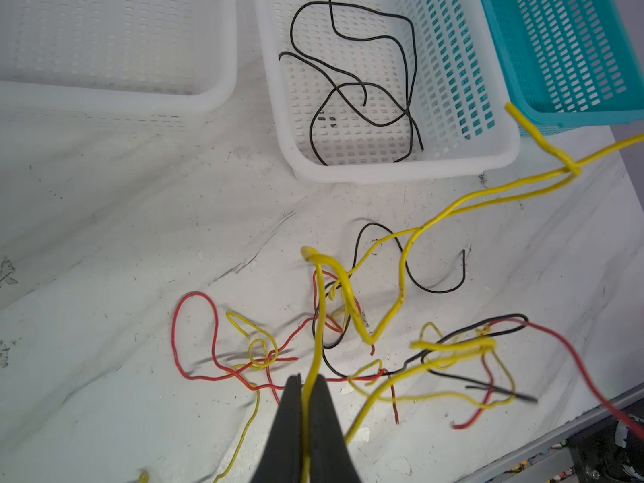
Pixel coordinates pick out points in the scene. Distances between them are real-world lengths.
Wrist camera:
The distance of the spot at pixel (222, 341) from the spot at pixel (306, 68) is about 32.7 centimeters.
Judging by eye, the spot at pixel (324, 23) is 37.5 centimeters from the camera.
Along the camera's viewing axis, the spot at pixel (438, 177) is 26.2 centimeters out.
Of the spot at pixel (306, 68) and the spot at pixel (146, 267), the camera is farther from the spot at pixel (306, 68).
